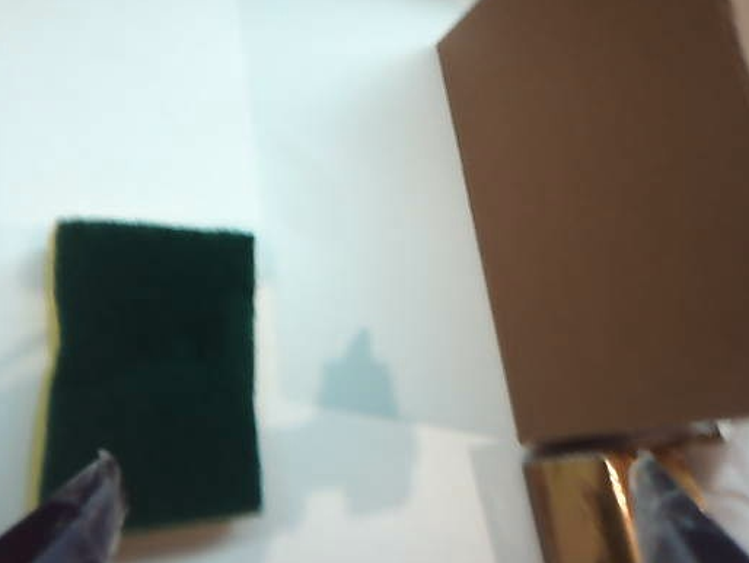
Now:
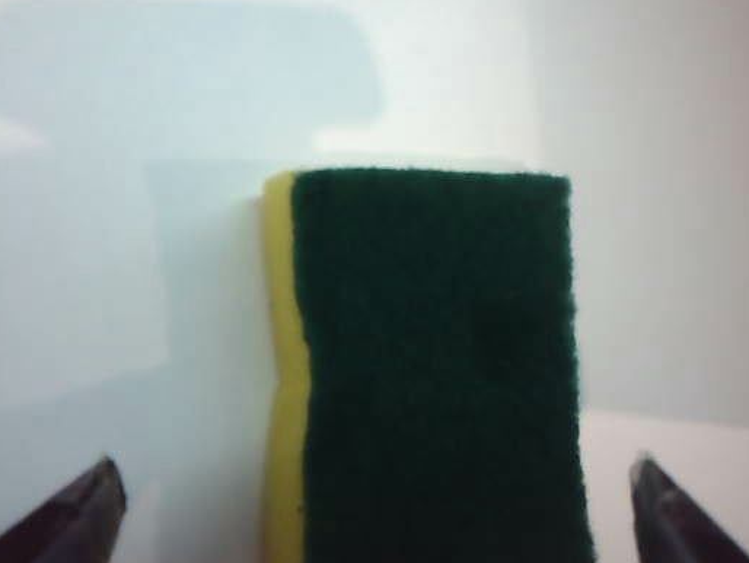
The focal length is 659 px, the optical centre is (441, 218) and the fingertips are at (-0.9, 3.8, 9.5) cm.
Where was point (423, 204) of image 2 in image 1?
[148, 244]
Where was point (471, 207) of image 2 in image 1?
[183, 249]
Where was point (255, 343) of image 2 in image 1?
[36, 341]
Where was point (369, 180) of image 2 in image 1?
[109, 227]
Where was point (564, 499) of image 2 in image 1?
[242, 440]
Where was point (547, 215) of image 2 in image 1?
[238, 256]
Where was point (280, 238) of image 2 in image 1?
[50, 265]
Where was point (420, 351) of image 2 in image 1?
[140, 337]
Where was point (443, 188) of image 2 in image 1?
[163, 236]
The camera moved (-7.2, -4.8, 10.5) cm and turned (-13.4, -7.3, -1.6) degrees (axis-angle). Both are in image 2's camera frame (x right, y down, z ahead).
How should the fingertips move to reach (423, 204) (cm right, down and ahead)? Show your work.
Same point in image 1: (148, 244)
Lens distortion: small
With the camera's turn undone = (148, 244) rotated by (13.4, 7.3, 1.6) degrees = (241, 84)
Shift in x = 241 - 423 = -182 px
Pixels from centre = 241 - 441 = -200 px
Depth = (focal length · move right - pixels from centre · move ahead) / shift = (659 · (-7.2) - (-200) · 10.5) / (-182) = (-4744.8 - (-2100)) / (-182) = -2644.8 / (-182) = 14.5 cm
Right of the camera = (x - centre x) · depth / focal length = (423 - 441) · 14.5 / 659 = -0.4 cm
Down from the camera = (y - centre y) · depth / focal length = (204 - 218) · 14.5 / 659 = -0.3 cm
Offset = (right, down, depth) - fingertips = (-0.4, -0.3, 14.5) - (-0.9, 3.8, 9.5) = (0.5, -4.1, 5.0) cm
If I closed now, would that point be between the fingertips? no
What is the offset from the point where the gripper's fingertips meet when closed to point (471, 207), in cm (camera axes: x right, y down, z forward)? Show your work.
Same point in image 1: (183, 249)
Lens distortion: small
With the camera's turn undone = (183, 249) rotated by (13.4, 7.3, 1.6) degrees = (274, 89)
Shift in x = 274 - 471 = -197 px
Pixels from centre = 274 - 441 = -167 px
Depth = (focal length · move right - pixels from centre · move ahead) / shift = (659 · (-7.2) - (-167) · 10.5) / (-197) = (-4744.8 - (-1753.5)) / (-197) = -2991.3 / (-197) = 15.2 cm
Right of the camera = (x - centre x) · depth / focal length = (471 - 441) · 15.2 / 659 = 0.7 cm
Down from the camera = (y - centre y) · depth / focal length = (207 - 218) · 15.2 / 659 = -0.3 cm
Offset = (right, down, depth) - fingertips = (0.7, -0.3, 15.2) - (-0.9, 3.8, 9.5) = (1.6, -4.1, 5.7) cm
If I closed now, would that point be between the fingertips? no
